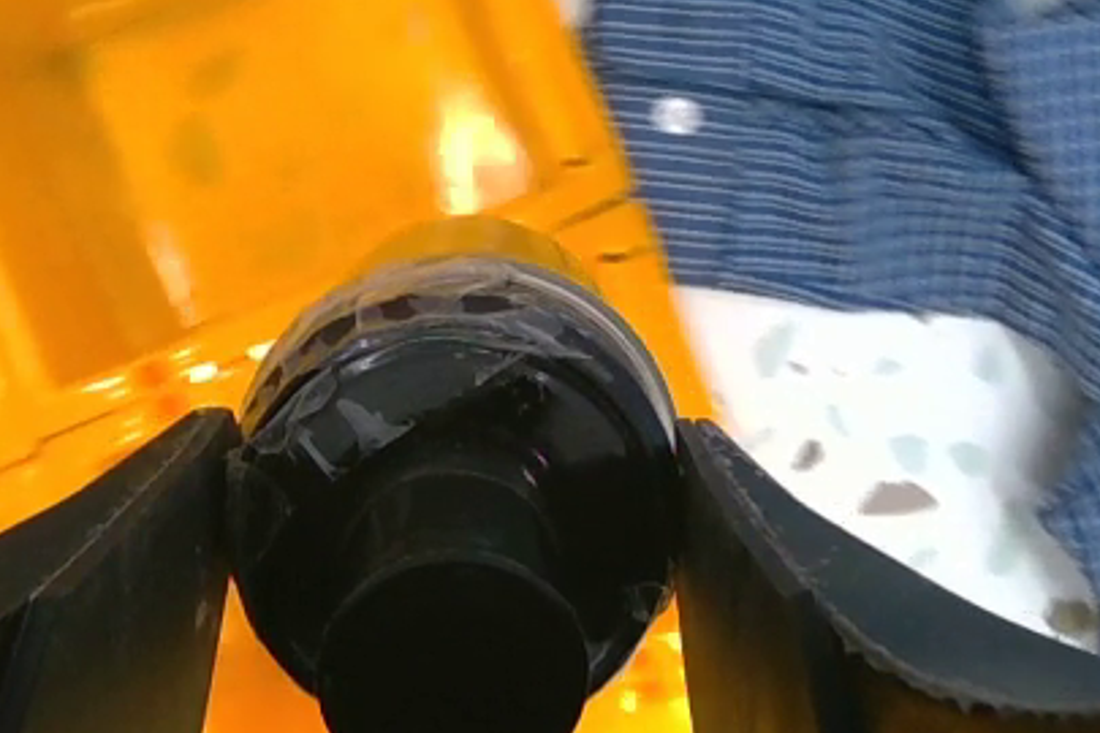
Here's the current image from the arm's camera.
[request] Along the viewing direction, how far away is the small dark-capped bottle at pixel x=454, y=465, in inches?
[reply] 4.6
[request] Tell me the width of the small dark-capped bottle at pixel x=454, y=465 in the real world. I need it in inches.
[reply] 2.4
